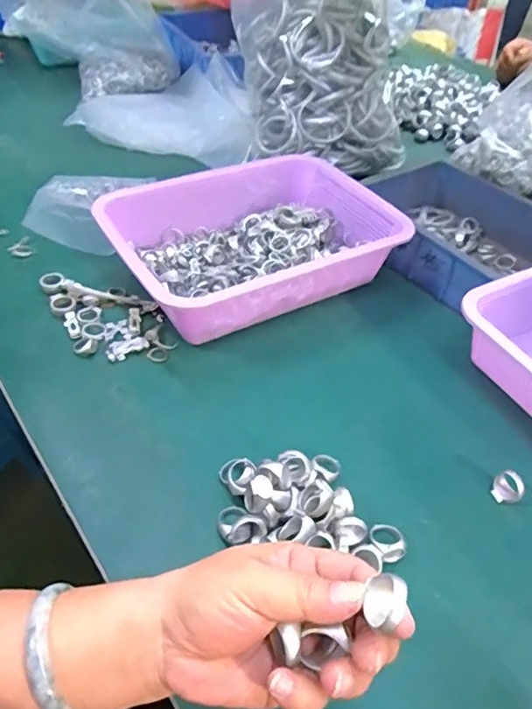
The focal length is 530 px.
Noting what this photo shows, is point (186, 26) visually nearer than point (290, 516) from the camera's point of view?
No

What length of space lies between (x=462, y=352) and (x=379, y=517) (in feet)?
0.725

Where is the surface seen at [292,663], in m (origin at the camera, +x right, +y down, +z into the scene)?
(0.012, 0.143, 0.248)

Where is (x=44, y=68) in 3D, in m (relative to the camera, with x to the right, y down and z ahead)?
(-0.454, -0.585, 1.094)

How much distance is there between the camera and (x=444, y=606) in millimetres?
371

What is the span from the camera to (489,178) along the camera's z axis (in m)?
0.686

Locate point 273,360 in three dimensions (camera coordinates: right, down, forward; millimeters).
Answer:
(7, 6, 529)

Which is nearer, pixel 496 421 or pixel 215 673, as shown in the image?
pixel 215 673

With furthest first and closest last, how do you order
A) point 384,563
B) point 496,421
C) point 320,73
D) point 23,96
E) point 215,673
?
1. point 23,96
2. point 320,73
3. point 496,421
4. point 384,563
5. point 215,673

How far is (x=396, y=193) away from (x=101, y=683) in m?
0.678

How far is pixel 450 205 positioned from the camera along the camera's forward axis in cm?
73.8

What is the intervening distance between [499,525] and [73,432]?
0.352m

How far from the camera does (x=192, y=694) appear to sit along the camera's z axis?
9.74 inches

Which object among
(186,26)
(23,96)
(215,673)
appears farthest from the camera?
(186,26)

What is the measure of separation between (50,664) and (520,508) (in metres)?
0.351

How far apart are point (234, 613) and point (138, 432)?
24.1 centimetres

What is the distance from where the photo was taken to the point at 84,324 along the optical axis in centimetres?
54.6

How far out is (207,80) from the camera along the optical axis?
3.205 ft

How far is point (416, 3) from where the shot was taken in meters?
1.174

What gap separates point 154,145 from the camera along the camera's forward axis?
866mm

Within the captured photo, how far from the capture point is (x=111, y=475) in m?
0.423

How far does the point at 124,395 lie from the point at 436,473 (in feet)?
0.923

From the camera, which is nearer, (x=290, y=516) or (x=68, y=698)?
(x=68, y=698)
